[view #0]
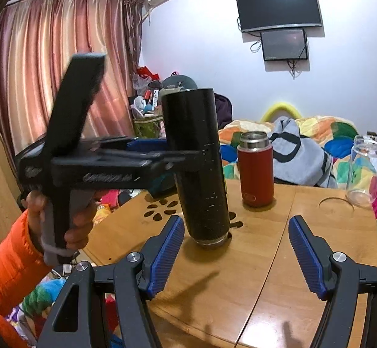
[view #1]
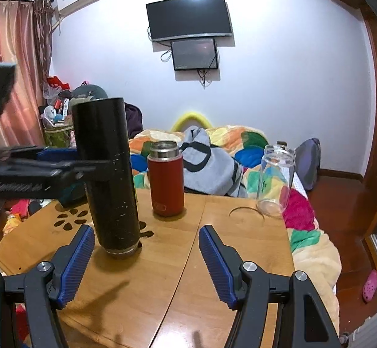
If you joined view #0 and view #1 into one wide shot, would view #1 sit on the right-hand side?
yes
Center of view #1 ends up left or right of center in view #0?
right
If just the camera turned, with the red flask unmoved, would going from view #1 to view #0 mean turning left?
yes
